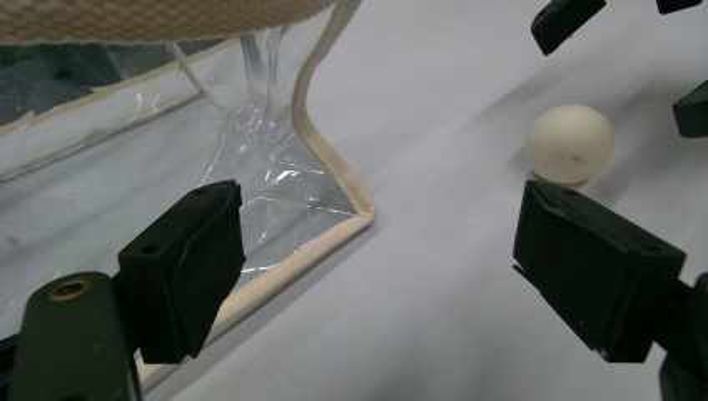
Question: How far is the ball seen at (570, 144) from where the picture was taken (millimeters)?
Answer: 173 millimeters.

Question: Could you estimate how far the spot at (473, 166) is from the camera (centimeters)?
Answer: 21.8 centimeters.

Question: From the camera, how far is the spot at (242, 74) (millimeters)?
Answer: 365 millimeters.

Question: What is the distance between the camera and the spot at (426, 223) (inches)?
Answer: 7.4 inches.

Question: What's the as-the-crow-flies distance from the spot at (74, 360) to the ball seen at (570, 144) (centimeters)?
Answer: 19.4 centimeters.

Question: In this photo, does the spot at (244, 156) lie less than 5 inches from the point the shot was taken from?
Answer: No.

